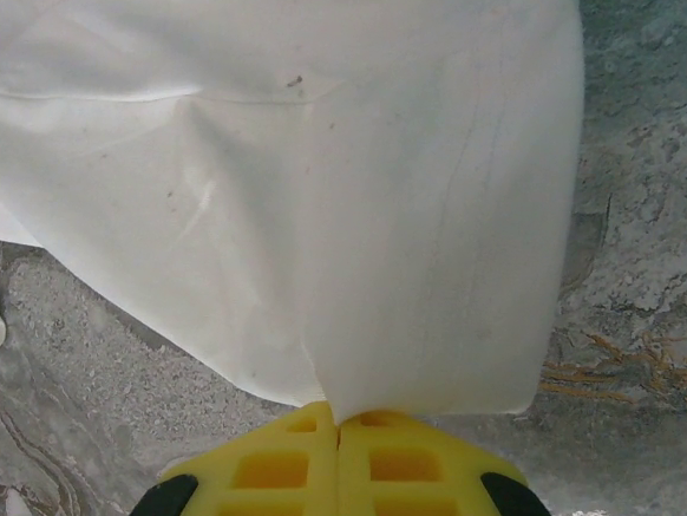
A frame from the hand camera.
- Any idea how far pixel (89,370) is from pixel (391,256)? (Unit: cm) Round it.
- About 16 cm.
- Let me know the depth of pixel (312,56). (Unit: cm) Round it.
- About 14 cm.
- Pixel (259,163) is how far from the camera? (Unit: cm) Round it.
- About 15 cm.
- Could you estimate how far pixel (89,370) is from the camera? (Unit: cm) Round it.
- About 21 cm.
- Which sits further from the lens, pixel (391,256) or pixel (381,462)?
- Pixel (391,256).
